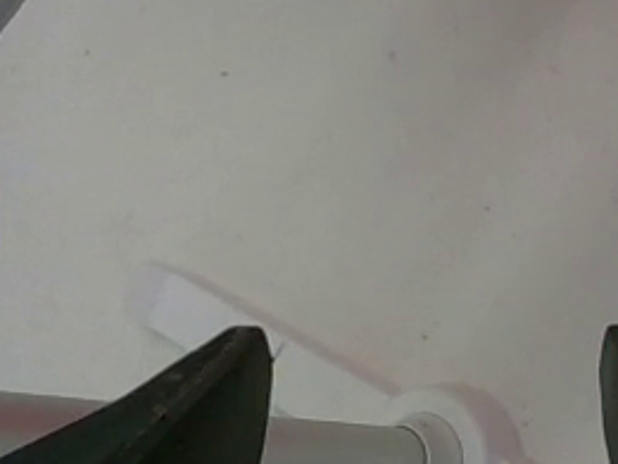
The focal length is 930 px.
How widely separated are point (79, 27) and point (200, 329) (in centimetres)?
22.0

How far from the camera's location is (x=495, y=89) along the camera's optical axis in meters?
0.39

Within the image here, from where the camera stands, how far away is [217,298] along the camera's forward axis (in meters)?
0.44

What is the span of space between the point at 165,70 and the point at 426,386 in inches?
9.56

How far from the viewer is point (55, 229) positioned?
543 mm

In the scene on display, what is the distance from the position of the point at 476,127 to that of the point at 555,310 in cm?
8.8

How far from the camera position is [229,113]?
0.48 metres

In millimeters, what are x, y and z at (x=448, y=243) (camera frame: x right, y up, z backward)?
(59, -5, -391)

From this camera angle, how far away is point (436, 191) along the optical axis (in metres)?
0.40

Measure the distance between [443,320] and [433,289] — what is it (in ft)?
0.05

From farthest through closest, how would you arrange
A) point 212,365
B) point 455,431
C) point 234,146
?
point 234,146 → point 455,431 → point 212,365

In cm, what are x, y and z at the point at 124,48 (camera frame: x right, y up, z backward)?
(-10.0, 10.1, -54.0)

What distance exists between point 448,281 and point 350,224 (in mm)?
58

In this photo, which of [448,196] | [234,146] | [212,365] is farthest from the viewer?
[234,146]

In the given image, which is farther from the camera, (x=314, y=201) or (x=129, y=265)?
(x=129, y=265)

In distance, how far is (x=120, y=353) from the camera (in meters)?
0.49

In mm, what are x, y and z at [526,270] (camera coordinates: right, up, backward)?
(88, -15, -367)

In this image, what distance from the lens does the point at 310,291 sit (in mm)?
430

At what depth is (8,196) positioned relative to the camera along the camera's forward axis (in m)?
0.57

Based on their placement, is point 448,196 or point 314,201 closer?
point 448,196

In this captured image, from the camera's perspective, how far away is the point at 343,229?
1.396 feet

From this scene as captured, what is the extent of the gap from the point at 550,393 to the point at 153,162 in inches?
9.98

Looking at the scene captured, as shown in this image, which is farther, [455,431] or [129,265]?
[129,265]
